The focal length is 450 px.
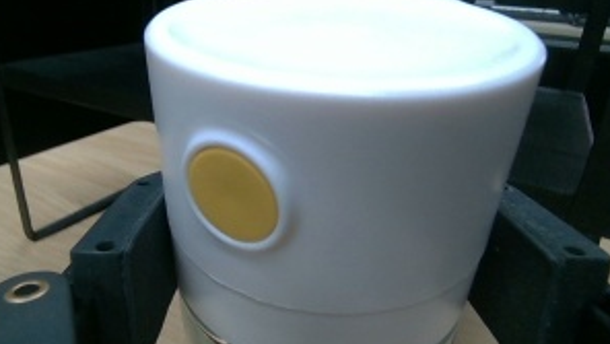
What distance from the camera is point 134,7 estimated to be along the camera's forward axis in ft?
4.65

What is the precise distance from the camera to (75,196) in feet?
1.62

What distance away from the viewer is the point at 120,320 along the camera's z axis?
0.229 feet

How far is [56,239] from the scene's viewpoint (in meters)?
0.41

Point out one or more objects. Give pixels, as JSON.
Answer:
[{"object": "white-lidded jar", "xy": [336, 200]}]

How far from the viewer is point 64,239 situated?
0.42 m

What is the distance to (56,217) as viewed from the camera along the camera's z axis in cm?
45.3

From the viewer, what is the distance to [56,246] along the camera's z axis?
1.333ft

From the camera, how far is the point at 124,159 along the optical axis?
0.59 m
